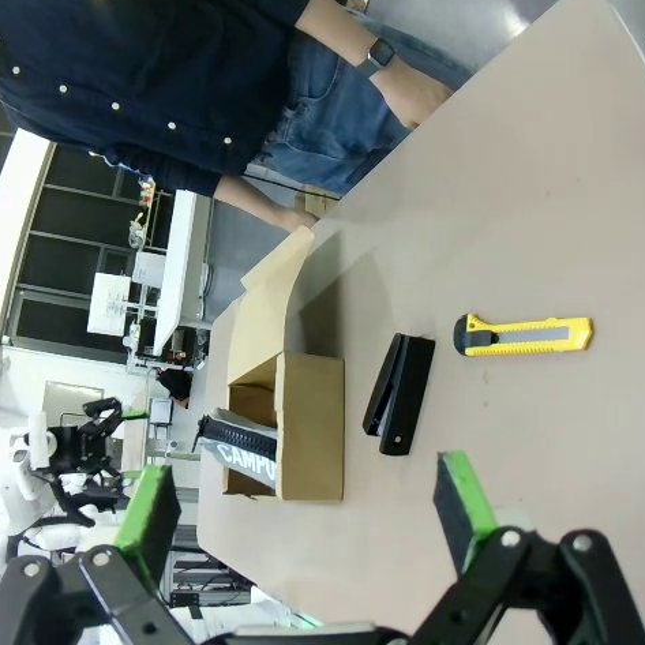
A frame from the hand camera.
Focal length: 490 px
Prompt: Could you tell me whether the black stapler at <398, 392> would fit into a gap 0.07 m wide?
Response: Yes.

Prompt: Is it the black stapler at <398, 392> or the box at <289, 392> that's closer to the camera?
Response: The black stapler sits closer.

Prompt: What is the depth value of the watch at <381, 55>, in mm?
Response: Estimated at 632 mm.

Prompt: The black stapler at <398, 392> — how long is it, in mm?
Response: It's 118 mm long.

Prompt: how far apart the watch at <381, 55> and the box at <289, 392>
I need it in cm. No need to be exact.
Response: Straight line: 50 cm.

